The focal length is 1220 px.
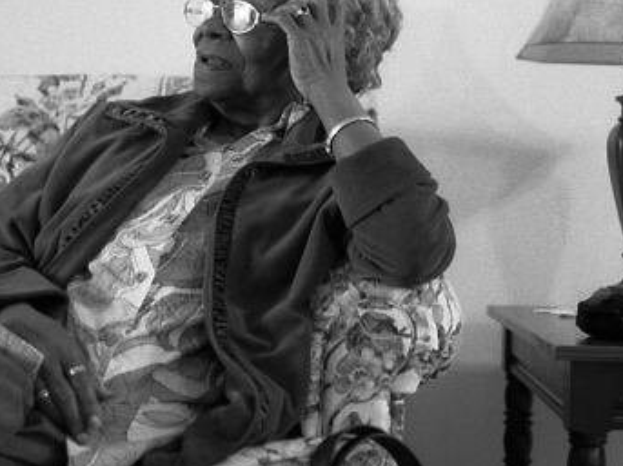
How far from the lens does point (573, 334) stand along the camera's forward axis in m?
1.85

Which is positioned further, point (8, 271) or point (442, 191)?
point (442, 191)

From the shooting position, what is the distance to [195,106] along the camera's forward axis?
1.88 m

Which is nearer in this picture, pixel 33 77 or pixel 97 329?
pixel 97 329

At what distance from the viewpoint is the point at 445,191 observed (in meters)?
2.41

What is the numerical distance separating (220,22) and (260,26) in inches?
2.6

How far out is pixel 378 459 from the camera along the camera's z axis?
1.51 m

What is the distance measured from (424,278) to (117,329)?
16.8 inches

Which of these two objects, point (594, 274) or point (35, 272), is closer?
point (35, 272)

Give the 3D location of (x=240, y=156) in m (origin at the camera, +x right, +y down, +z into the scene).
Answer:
(-0.11, -0.11, 1.81)

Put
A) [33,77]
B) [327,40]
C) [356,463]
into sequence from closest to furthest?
[356,463], [327,40], [33,77]

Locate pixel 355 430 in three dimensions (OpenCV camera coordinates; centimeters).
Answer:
(5, 23, 146)

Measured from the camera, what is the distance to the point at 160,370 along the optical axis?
1652 millimetres

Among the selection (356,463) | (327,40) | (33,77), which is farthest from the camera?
(33,77)

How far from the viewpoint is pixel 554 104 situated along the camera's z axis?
2.38 metres

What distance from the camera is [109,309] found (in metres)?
1.71

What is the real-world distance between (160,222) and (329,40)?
36cm

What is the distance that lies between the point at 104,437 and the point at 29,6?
117cm

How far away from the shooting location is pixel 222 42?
1827mm

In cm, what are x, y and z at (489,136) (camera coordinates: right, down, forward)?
(35, -19, 239)

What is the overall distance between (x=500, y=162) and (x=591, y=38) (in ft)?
2.06

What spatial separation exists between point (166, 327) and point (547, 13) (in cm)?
77

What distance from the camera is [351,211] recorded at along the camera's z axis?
5.24ft
